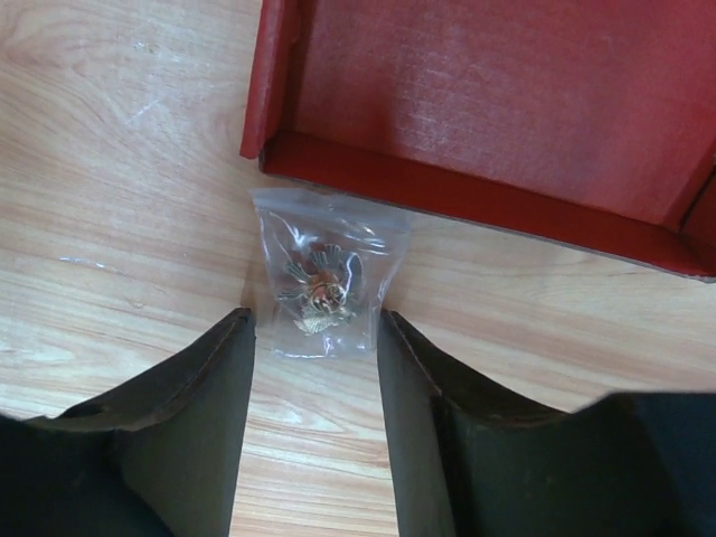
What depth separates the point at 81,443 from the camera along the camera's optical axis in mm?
42

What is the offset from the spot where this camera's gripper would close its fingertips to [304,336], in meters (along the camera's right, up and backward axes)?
(0.001, -0.005, -0.005)

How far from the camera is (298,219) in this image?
0.442ft

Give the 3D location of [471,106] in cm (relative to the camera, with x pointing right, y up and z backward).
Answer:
(2.9, 4.2, -12.6)

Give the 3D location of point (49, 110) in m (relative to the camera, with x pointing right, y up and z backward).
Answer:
(-0.078, 0.040, -0.115)

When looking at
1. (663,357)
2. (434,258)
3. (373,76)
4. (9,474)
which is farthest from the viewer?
(663,357)

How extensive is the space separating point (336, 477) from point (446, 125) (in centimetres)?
13.5

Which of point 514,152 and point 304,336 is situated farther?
point 304,336

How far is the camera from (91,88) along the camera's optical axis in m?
0.114

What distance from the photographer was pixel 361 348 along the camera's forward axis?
158 millimetres

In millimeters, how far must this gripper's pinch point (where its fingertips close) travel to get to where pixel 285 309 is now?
6

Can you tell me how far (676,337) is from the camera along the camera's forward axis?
168 mm

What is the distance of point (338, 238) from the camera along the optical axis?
138mm

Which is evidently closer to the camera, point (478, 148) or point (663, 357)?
point (478, 148)

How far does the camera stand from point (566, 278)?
0.153 meters

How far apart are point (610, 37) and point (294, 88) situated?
0.255ft

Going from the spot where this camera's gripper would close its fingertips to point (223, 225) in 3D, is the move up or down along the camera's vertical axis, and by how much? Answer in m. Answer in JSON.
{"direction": "up", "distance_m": 0.029}

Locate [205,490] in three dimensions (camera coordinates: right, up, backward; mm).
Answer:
(-27, -39, -83)

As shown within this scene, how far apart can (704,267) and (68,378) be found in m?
0.191

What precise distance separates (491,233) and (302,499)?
0.128 m

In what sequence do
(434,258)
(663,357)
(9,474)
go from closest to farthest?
(9,474) < (434,258) < (663,357)

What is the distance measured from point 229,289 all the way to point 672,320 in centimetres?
14.3

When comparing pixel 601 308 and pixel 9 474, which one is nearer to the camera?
pixel 9 474

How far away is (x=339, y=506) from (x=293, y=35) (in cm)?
17.2

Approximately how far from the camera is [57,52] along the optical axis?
4.29 inches

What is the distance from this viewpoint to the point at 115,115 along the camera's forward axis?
117 millimetres

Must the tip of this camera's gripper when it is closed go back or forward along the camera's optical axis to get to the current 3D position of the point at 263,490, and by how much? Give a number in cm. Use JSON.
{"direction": "forward", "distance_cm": 3.7}
